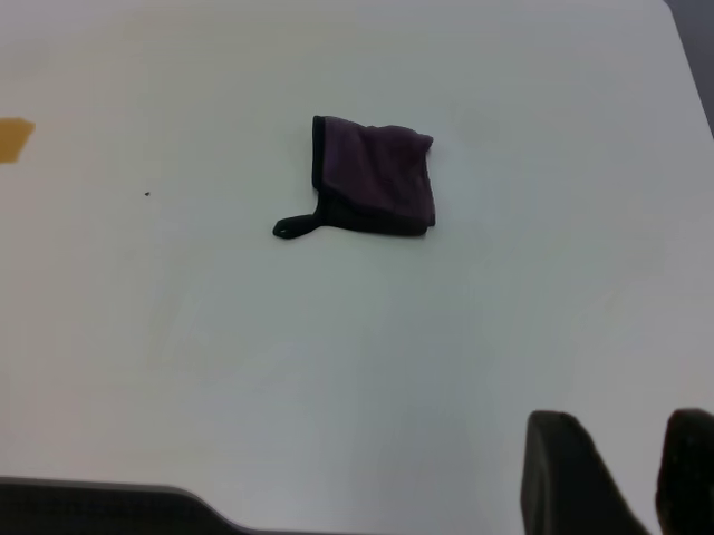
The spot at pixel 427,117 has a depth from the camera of 65 centimeters.
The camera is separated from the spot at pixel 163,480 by 46 centimeters.
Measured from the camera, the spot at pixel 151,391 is 49 centimeters away.
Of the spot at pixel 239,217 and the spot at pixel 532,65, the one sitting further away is the spot at pixel 532,65.
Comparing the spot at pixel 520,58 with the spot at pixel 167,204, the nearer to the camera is the spot at pixel 167,204.
